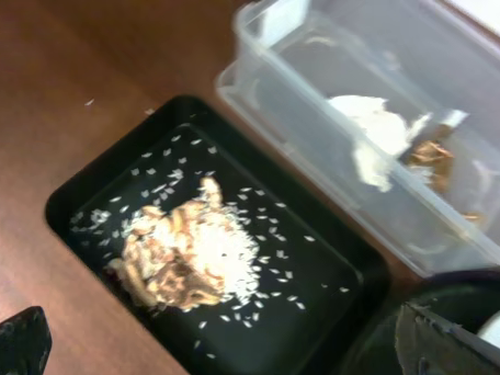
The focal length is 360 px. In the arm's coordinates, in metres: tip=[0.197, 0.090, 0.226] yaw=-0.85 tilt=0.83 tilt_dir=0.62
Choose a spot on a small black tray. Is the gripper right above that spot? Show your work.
Small black tray: at (296, 341)
Going straight down, the gripper lands at: (193, 331)
Error right in the image ≈ 0.095 m
Error up in the image ≈ -0.009 m
Image right, in the arm's axes = (cos(yaw), sin(yaw)) = (cos(-0.85), sin(-0.85)) = (0.660, -0.751)
Image up, in the arm's axes = (-sin(yaw), cos(yaw)) = (0.751, 0.660)
Move = error right × image right + error up × image up = 0.095 × (0.660, -0.751) + (-0.009) × (0.751, 0.660) = (0.056, -0.077) m
Goal = tip + move = (0.197, 0.090) + (0.056, -0.077) = (0.253, 0.013) m
Distance to move = √(0.056² + (-0.077)²) = 0.095 m
Lined up (within 0.02 m)? 0.095 ≥ 0.02, so no
